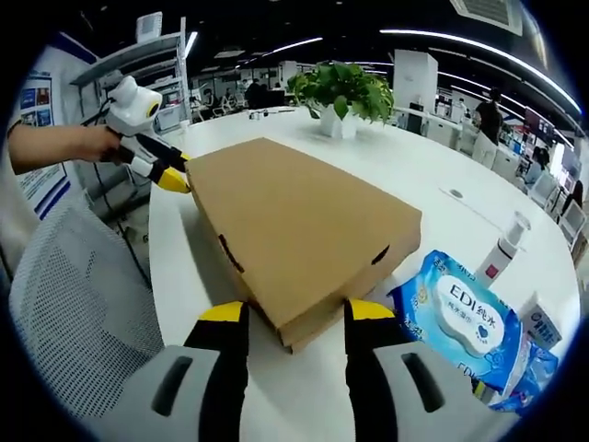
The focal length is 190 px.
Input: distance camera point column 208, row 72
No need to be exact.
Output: 454 cm.
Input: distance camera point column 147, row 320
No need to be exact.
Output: 16 cm.
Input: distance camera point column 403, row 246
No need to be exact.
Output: 14 cm.
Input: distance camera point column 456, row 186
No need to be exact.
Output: 38 cm.
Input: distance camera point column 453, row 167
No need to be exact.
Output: 49 cm.
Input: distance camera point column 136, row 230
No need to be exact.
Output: 137 cm.
